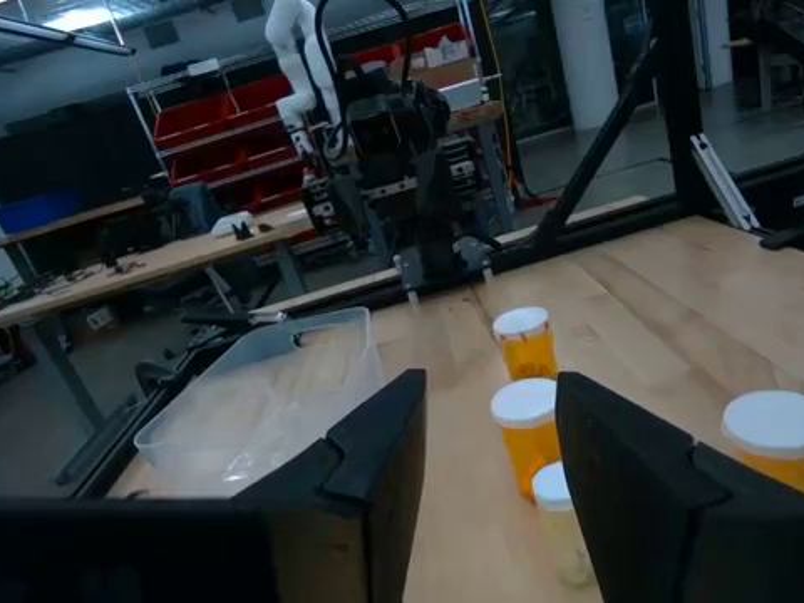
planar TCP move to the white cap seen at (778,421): Right: 14.1 cm and down: 8.1 cm.
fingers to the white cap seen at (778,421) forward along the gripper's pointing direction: 12.2 cm.
